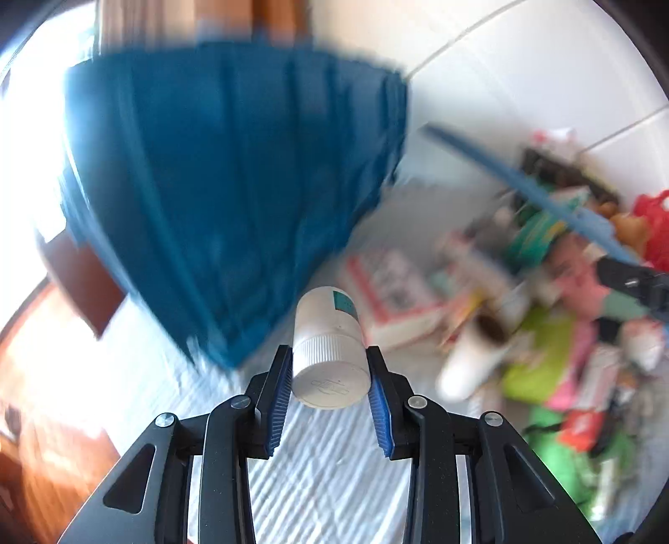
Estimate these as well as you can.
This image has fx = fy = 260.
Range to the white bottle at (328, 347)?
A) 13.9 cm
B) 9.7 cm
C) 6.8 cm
B) 9.7 cm
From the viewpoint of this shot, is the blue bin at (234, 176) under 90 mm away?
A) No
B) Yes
A) No
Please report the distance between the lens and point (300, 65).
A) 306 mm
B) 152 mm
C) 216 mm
B) 152 mm
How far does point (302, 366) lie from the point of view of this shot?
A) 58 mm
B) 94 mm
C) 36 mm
B) 94 mm
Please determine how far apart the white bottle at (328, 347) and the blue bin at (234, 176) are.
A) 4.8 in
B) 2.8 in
A) 4.8 in
